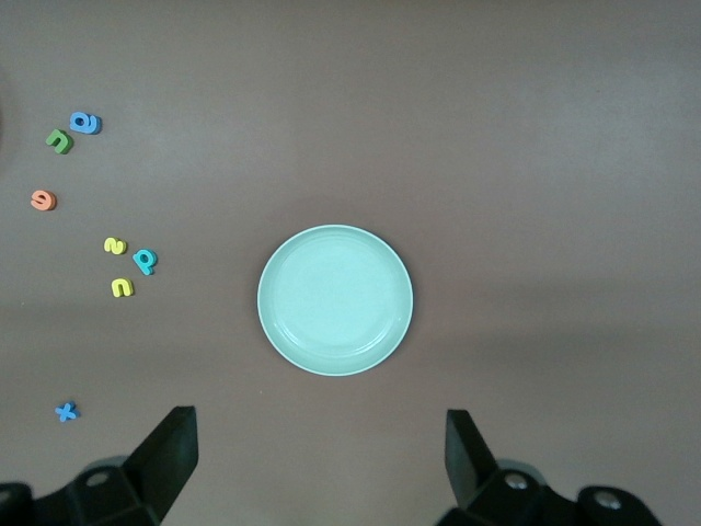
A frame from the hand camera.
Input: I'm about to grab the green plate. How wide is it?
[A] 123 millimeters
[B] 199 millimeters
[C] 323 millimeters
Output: [B] 199 millimeters
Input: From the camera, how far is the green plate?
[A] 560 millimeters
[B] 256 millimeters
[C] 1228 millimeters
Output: [A] 560 millimeters
